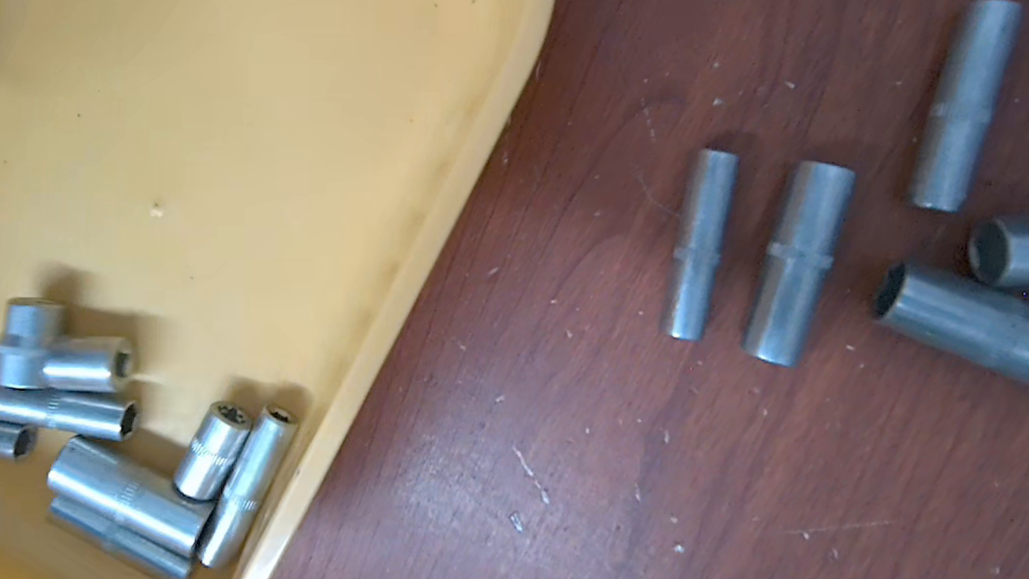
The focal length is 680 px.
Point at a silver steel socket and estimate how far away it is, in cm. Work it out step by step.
Location: (265, 446)
Endpoints: (210, 567), (281, 409)
Apparent size = sqrt((281 - 210)^2 + (567 - 409)^2) = 173 px
True size ≈ 5.2 cm
Depth = focal length * true size / apparent size = 680 * 5.2 / 173 = 20.4 cm
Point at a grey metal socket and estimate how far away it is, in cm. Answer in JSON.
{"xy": [986, 37], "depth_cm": 15.2}
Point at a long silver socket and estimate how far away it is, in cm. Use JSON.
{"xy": [973, 321], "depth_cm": 15.3}
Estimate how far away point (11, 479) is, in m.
0.231
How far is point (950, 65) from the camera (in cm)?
15.6
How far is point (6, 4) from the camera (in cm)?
22.2
